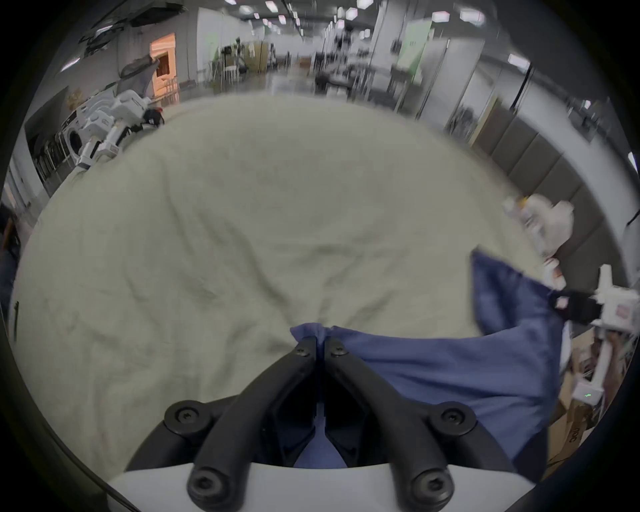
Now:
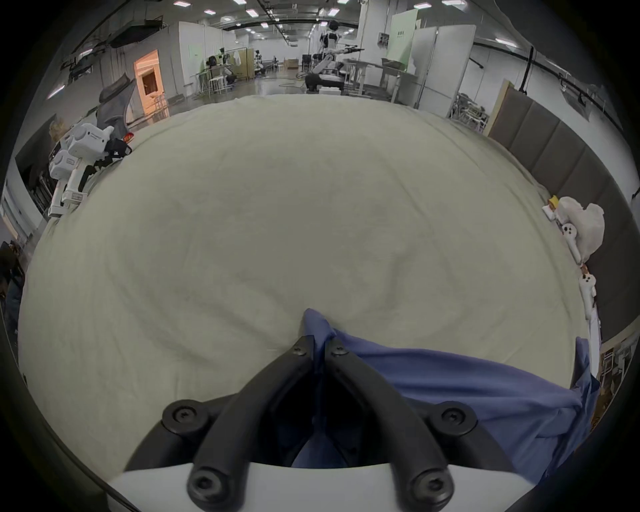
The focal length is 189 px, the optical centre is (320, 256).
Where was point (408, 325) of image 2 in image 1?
[348, 212]
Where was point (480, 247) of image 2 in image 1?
[410, 197]
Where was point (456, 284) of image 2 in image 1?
[383, 205]
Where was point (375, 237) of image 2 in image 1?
[337, 179]
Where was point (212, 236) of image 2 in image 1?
[250, 170]
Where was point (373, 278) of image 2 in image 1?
[332, 192]
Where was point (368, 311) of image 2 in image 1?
[327, 202]
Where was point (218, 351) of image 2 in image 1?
[251, 209]
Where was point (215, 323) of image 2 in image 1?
[251, 199]
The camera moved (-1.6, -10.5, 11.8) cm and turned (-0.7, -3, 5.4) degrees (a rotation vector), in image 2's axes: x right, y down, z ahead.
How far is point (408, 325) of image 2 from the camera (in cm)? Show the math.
In image 1: (348, 212)
Lens distortion: too large to triangulate
Depth by eye ≈ 10.7 cm
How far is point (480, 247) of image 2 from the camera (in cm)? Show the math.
In image 1: (410, 197)
Lens distortion: too large to triangulate
Depth by eye ≈ 15.1 cm
